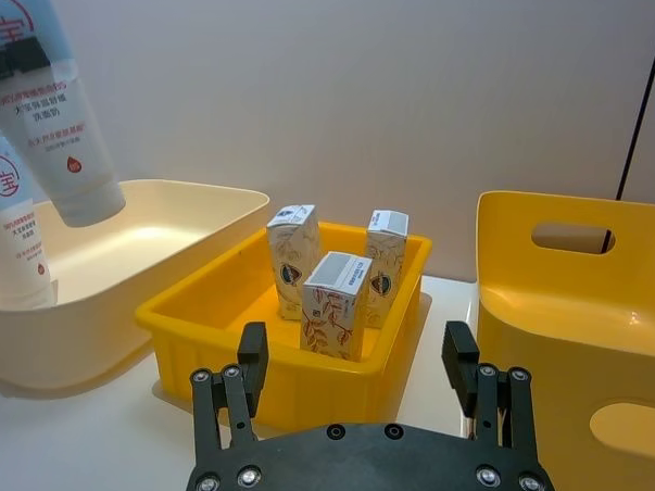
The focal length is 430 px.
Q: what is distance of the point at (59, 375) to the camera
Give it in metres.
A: 0.311 m.
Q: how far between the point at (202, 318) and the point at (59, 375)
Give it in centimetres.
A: 11.0 cm.
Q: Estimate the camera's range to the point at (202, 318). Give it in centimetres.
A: 36.4 cm.
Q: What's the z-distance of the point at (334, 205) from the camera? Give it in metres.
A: 0.548 m.
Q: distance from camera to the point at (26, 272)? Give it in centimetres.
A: 40.4 cm.
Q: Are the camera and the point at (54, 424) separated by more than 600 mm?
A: No.
